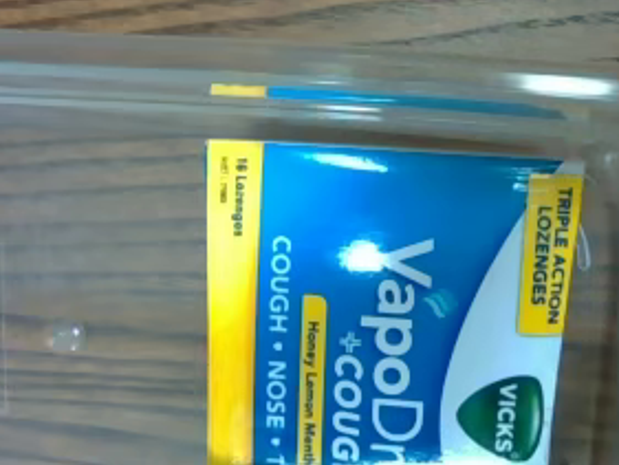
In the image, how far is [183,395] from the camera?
0.208 meters

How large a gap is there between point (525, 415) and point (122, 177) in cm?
12.5

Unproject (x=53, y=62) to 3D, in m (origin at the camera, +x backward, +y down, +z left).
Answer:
(-0.206, -0.046, 0.069)

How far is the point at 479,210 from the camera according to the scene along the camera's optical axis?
147 mm

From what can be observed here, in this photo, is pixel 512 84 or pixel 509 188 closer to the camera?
pixel 509 188

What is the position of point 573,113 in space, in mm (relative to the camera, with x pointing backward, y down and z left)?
(-178, -31, -68)

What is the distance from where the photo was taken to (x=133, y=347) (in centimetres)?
20.9

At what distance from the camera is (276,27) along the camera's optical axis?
0.192 meters

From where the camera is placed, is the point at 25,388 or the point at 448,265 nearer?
the point at 448,265

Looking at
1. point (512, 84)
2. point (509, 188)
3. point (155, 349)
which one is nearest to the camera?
point (509, 188)

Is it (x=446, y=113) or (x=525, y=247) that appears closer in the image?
(x=525, y=247)

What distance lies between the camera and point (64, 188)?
0.684ft

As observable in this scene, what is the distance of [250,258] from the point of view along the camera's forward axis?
0.159 m

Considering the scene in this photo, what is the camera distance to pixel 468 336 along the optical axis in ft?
0.493

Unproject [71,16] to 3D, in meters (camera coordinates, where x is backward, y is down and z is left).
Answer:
(-0.203, -0.058, 0.063)

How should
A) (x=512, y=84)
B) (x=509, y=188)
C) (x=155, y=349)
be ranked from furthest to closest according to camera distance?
1. (x=155, y=349)
2. (x=512, y=84)
3. (x=509, y=188)

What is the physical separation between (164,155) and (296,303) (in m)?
0.068

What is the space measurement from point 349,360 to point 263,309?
2.2 cm

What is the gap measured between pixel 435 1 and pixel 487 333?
8.8 centimetres

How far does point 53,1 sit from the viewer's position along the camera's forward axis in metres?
0.204

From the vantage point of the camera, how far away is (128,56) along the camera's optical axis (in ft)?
0.660
